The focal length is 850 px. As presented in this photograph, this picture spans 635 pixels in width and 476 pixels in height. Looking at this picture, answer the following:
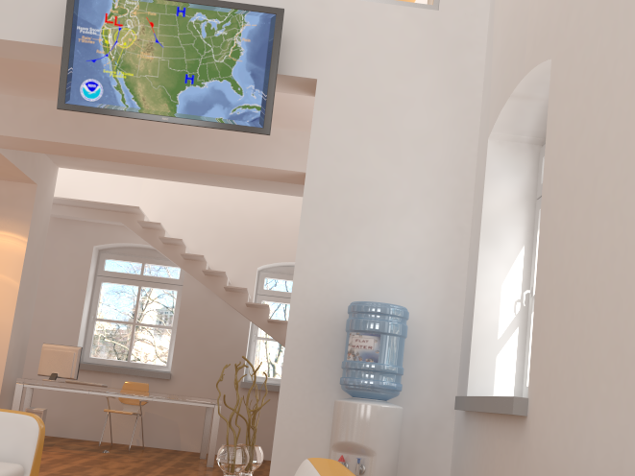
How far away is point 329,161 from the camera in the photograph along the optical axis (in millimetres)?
5629

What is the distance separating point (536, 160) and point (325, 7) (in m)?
1.78

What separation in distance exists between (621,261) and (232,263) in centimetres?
932

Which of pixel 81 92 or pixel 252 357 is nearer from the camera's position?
pixel 81 92

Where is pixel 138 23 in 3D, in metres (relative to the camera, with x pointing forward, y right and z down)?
(5.53, -1.15, -1.38)

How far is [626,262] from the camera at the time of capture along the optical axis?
283 centimetres

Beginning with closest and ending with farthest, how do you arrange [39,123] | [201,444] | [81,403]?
[39,123], [201,444], [81,403]

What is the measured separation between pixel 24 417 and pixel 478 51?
3.70 m

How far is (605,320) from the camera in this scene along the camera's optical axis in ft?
9.71

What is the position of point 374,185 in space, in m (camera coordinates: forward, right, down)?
(5.61, 0.37, -0.34)

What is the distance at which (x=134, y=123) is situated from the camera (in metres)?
8.17

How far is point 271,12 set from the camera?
552 centimetres

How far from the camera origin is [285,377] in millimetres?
5362

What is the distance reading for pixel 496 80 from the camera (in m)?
5.35

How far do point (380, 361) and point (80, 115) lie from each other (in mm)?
4541

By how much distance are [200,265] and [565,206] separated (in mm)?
8095

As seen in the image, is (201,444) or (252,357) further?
(252,357)

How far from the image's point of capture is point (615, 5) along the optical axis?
327cm

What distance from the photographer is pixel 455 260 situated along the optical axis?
18.2ft

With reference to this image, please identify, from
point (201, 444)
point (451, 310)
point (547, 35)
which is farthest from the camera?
point (201, 444)

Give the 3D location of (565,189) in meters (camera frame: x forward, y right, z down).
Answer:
(3.62, 1.06, -0.21)

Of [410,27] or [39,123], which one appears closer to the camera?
[410,27]

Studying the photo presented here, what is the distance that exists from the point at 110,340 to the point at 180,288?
89.9 inches
